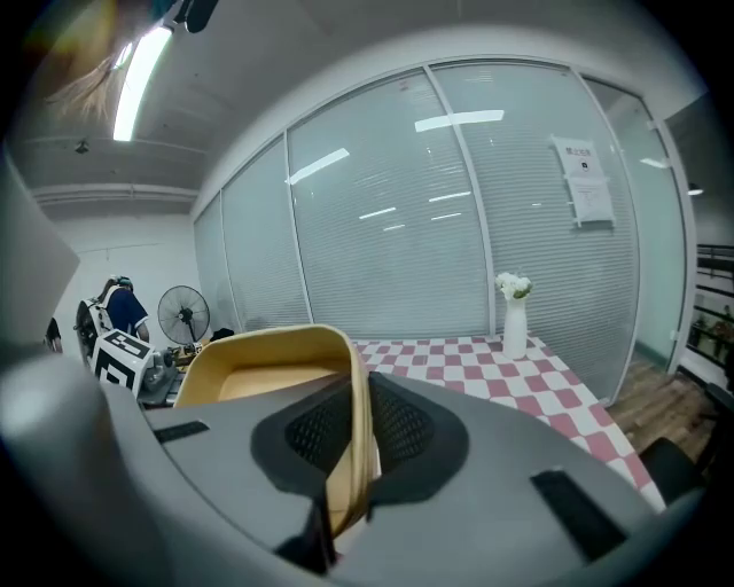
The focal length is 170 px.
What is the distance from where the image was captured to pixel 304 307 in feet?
3.872

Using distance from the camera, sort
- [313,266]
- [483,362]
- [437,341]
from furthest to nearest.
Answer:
1. [313,266]
2. [437,341]
3. [483,362]

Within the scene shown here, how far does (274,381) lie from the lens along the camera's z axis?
136 mm

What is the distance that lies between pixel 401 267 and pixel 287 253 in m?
0.817

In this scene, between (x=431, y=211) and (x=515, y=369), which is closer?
(x=515, y=369)

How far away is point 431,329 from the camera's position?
2.871 ft

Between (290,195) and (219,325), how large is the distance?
198.1cm

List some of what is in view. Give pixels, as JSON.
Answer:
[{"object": "glass wall", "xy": [377, 228]}]

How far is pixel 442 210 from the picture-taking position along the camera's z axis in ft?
2.489

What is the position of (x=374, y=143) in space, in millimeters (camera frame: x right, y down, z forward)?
(30, -821, 807)

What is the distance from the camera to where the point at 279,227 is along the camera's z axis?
1.151 m

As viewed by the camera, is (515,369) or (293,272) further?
(293,272)

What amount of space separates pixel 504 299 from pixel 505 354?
288 mm

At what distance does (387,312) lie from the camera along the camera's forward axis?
3.136 feet

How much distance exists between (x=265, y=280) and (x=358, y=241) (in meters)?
0.889

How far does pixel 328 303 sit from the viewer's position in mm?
1093

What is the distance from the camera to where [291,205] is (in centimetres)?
107.1

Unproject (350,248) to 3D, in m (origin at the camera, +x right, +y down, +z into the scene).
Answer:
(-0.107, -0.235, 0.971)
